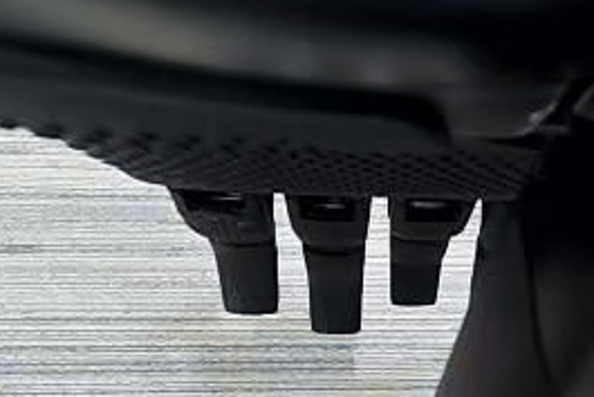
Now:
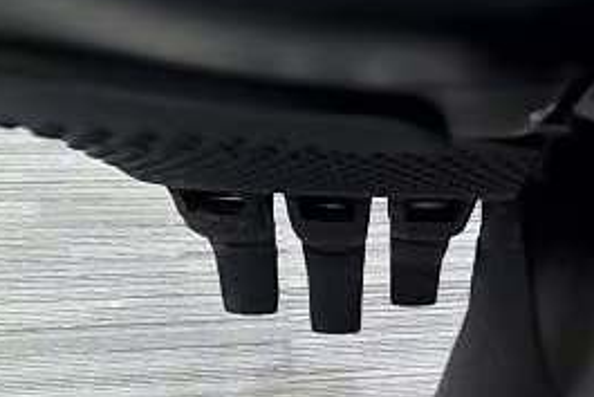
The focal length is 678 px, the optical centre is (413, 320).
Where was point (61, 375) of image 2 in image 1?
[113, 241]
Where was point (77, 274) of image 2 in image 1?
hidden
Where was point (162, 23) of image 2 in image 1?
on the gripper
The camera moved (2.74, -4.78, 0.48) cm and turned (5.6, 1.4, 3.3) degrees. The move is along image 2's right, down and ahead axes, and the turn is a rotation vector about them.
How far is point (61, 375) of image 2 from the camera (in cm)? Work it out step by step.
Same point in image 1: (113, 241)
Lens distortion: small
Corrected for the turn = (113, 241) rotated by (-5.6, -1.4, -3.3) degrees = (92, 325)
Disparity in y = 325 - 375 = -50 px
Pixels from centre = 325 - 320 = 5 px
Depth = (focal length * move down - pixels from centre * move ahead) / disparity = (678 * (-4.78) - 5 * 0.48) / (-50) = (-3240.84 - 2.4) / (-50) = -3243.24 / (-50) = 64.9 cm
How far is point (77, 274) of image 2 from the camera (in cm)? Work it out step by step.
Same point in image 1: hidden, so can't triangulate
Estimated depth ~ 69.3 cm
